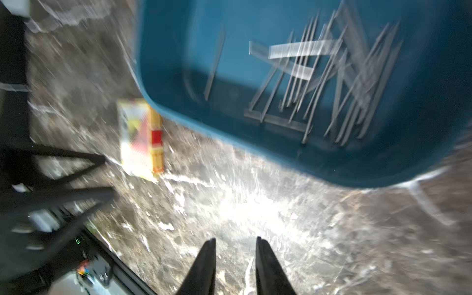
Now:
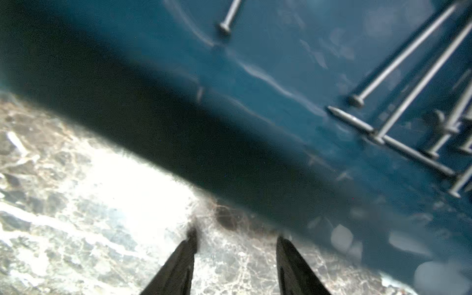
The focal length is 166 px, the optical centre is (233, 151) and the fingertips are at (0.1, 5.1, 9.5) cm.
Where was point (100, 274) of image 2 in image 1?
[201, 201]
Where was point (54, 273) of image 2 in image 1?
[186, 204]
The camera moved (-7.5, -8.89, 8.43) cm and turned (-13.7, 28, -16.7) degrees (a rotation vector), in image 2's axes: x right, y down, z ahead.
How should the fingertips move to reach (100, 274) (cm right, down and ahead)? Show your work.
In image 1: (201, 201)
Lens distortion: small
With the camera's turn undone = (201, 201) rotated by (13.7, -28, 16.7) degrees = (92, 140)
Shift in y = 140 - 274 = -134 px
Pixels from centre = 140 - 151 = -11 px
Depth = (focal length * move down - pixels from centre * move ahead) / shift = (166 * (-8.89) - (-11) * 8.43) / (-134) = (-1475.74 - (-92.73)) / (-134) = -1383.01 / (-134) = 10.3 cm
Right of the camera: about -8.3 cm
Down from the camera: about 7.2 cm
From the fingertips = (right, down, depth) - fingertips = (-8.3, 7.2, 10.3) - (0.1, 5.1, 9.5) = (-8.4, 2.1, 0.8) cm
Between the fingers? no
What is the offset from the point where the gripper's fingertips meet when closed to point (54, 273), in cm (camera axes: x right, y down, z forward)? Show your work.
In image 1: (186, 204)
Lens distortion: small
With the camera's turn undone = (186, 204) rotated by (13.7, -28, 16.7) degrees = (67, 139)
Shift in y = 139 - 273 = -134 px
Pixels from centre = 139 - 151 = -12 px
Depth = (focal length * move down - pixels from centre * move ahead) / shift = (166 * (-8.89) - (-12) * 8.43) / (-134) = (-1475.74 - (-101.16)) / (-134) = -1374.58 / (-134) = 10.3 cm
Right of the camera: about -11.2 cm
Down from the camera: about 7.1 cm
From the fingertips = (right, down, depth) - fingertips = (-11.2, 7.1, 10.3) - (0.1, 5.1, 9.5) = (-11.3, 2.0, 0.8) cm
Between the fingers? no
